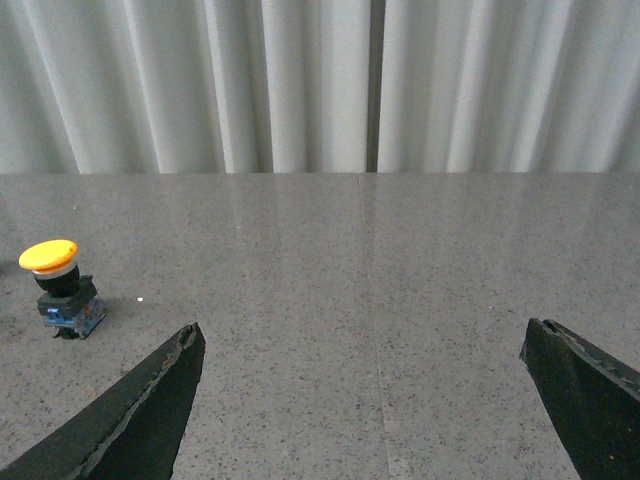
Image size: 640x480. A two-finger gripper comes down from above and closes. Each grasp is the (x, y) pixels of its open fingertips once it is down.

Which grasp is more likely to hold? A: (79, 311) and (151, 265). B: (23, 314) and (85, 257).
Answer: B

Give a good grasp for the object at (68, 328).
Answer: [[17, 297], [101, 269]]

